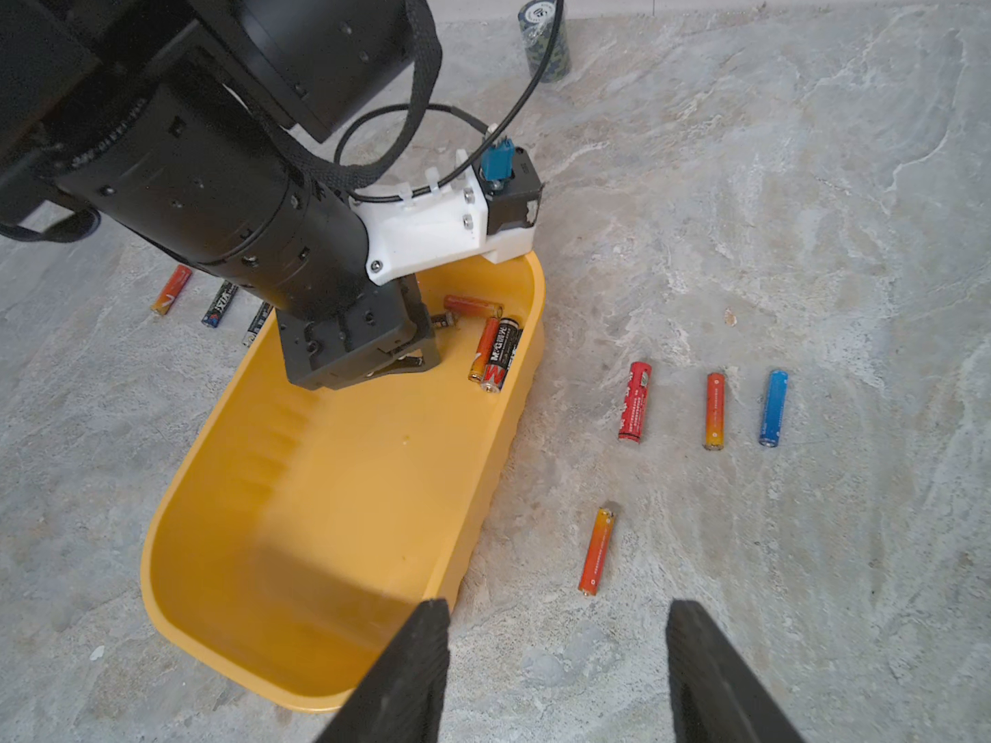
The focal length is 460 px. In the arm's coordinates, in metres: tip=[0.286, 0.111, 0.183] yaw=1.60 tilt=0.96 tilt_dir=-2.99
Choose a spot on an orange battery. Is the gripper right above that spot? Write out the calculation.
Orange battery: at (601, 536)
Going straight down, the gripper lands at: (614, 621)
Offset right in the picture: about -0.005 m
Offset up in the picture: about 0.040 m
Picture right, in the arm's axes = (cos(yaw), sin(yaw)) = (cos(1.60), sin(1.60)) = (-0.029, 1.000)
Picture up, in the arm's axes = (-sin(yaw), cos(yaw)) = (-1.000, -0.029)
Move = offset right * picture right + offset up * picture up = -0.005 * (-0.029, 1.000) + 0.040 * (-1.000, -0.029) = (-0.040, -0.006) m
Goal = tip + move = (0.286, 0.111) + (-0.040, -0.006) = (0.246, 0.105) m
Distance to move = sqrt((-0.040)^2 + (-0.006)^2) = 0.040 m
Lined up (within 0.02 m)? 0.040 >= 0.02, so no
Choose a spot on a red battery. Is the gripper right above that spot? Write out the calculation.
Red battery: at (637, 388)
Going straight down, the gripper lands at: (614, 621)
Offset right in the picture: about 0.021 m
Offset up in the picture: about 0.118 m
Picture right, in the arm's axes = (cos(yaw), sin(yaw)) = (cos(1.60), sin(1.60)) = (-0.029, 1.000)
Picture up, in the arm's axes = (-sin(yaw), cos(yaw)) = (-1.000, -0.029)
Move = offset right * picture right + offset up * picture up = 0.021 * (-0.029, 1.000) + 0.118 * (-1.000, -0.029) = (-0.119, 0.018) m
Goal = tip + move = (0.286, 0.111) + (-0.119, 0.018) = (0.167, 0.129) m
Distance to move = sqrt((-0.119)^2 + 0.018^2) = 0.120 m
Lined up (within 0.02 m)? 0.120 >= 0.02, so no
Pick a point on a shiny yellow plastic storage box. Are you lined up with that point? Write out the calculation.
Shiny yellow plastic storage box: at (318, 519)
Going straight down, the gripper lands at: (614, 621)
Offset right in the picture: about -0.188 m
Offset up in the picture: about 0.053 m
Picture right, in the arm's axes = (cos(yaw), sin(yaw)) = (cos(1.60), sin(1.60)) = (-0.029, 1.000)
Picture up, in the arm's axes = (-sin(yaw), cos(yaw)) = (-1.000, -0.029)
Move = offset right * picture right + offset up * picture up = -0.188 * (-0.029, 1.000) + 0.053 * (-1.000, -0.029) = (-0.048, -0.190) m
Goal = tip + move = (0.286, 0.111) + (-0.048, -0.190) = (0.238, -0.079) m
Distance to move = sqrt((-0.048)^2 + (-0.190)^2) = 0.196 m
Lined up (within 0.02 m)? 0.196 >= 0.02, so no
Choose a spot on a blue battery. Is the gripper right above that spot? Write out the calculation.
Blue battery: at (774, 408)
Going straight down, the gripper lands at: (614, 621)
Offset right in the picture: about 0.100 m
Offset up in the picture: about 0.104 m
Picture right, in the arm's axes = (cos(yaw), sin(yaw)) = (cos(1.60), sin(1.60)) = (-0.029, 1.000)
Picture up, in the arm's axes = (-sin(yaw), cos(yaw)) = (-1.000, -0.029)
Move = offset right * picture right + offset up * picture up = 0.100 * (-0.029, 1.000) + 0.104 * (-1.000, -0.029) = (-0.107, 0.097) m
Goal = tip + move = (0.286, 0.111) + (-0.107, 0.097) = (0.179, 0.208) m
Distance to move = sqrt((-0.107)^2 + 0.097^2) = 0.144 m
Lined up (within 0.02 m)? 0.144 >= 0.02, so no
